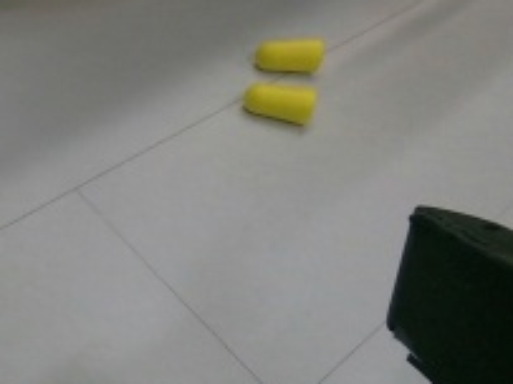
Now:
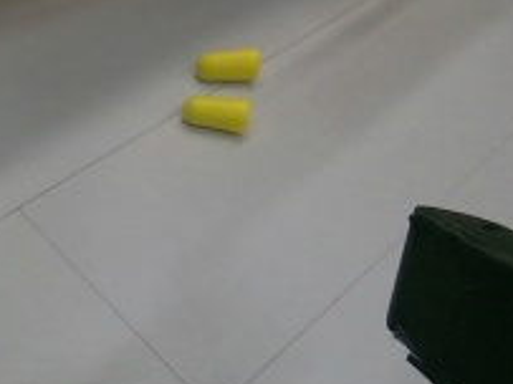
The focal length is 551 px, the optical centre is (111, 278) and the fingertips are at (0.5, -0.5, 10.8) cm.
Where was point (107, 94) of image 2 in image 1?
[165, 79]
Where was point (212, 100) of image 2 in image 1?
[277, 88]
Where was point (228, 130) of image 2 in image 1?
[290, 120]
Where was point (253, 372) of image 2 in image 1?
[326, 367]
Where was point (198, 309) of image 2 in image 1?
[264, 298]
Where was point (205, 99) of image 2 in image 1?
[269, 88]
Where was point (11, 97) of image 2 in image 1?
[66, 77]
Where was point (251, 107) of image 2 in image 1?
[317, 98]
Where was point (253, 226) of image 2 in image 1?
[320, 217]
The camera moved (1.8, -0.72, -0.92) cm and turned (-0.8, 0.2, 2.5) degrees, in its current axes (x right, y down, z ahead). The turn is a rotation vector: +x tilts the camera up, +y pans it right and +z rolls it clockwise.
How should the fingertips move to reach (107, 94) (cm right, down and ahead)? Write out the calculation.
Match in image 1: (165, 79)
Lens distortion: small
With the camera's turn undone = (165, 79) rotated by (0.8, -0.2, -2.5) degrees = (154, 68)
Parallax in x = 154 - 107 = 47 px
Pixels from centre = 154 - 111 = 43 px
Depth = (focal length * move right - pixels from centre * move ahead) / parallax = (551 * 1.8 - 43 * (-0.92)) / 47 = (991.8 - (-39.56)) / 47 = 1031.36 / 47 = 21.9 cm
Right of the camera = (x - centre x) * depth / focal length = (107 - 111) * 21.9 / 551 = -0.2 cm
Down from the camera = (y - centre y) * depth / focal length = (94 - 278) * 21.9 / 551 = -7.3 cm
From the fingertips = (right, down, depth) - fingertips = (-0.2, -7.3, 21.9) - (0.5, -0.5, 10.8) = (-0.7, -6.8, 11.1) cm
If I closed now, would that point be between the fingertips? no
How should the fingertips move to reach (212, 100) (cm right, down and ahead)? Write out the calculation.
Match in image 1: (277, 88)
Lens distortion: small
With the camera's turn undone = (277, 88) rotated by (0.8, -0.2, -2.5) degrees = (267, 72)
Parallax in x = 267 - 212 = 55 px
Pixels from centre = 267 - 111 = 156 px
Depth = (focal length * move right - pixels from centre * move ahead) / parallax = (551 * 1.8 - 156 * (-0.92)) / 55 = (991.8 - (-143.52)) / 55 = 1135.32 / 55 = 20.6 cm
Right of the camera = (x - centre x) * depth / focal length = (212 - 111) * 20.6 / 551 = 3.8 cm
Down from the camera = (y - centre y) * depth / focal length = (100 - 278) * 20.6 / 551 = -6.7 cm
From the fingertips = (right, down, depth) - fingertips = (3.8, -6.7, 20.6) - (0.5, -0.5, 10.8) = (3.3, -6.2, 9.8) cm
If I closed now, would that point be between the fingertips? no
